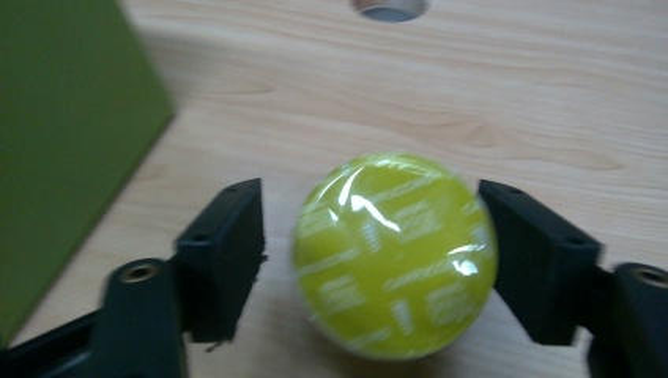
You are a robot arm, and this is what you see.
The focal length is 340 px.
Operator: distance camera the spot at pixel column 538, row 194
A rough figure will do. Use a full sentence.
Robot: Measured from the camera, the spot at pixel column 538, row 194 is 140 mm away.
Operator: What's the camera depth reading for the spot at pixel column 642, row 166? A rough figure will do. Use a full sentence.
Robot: Looking through the camera, the spot at pixel column 642, row 166 is about 147 mm away.
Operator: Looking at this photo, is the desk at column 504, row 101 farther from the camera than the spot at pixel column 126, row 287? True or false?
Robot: True.
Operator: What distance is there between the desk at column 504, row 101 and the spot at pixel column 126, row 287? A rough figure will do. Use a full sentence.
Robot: A string stretched from the desk at column 504, row 101 to the spot at pixel column 126, row 287 would measure 177 mm.
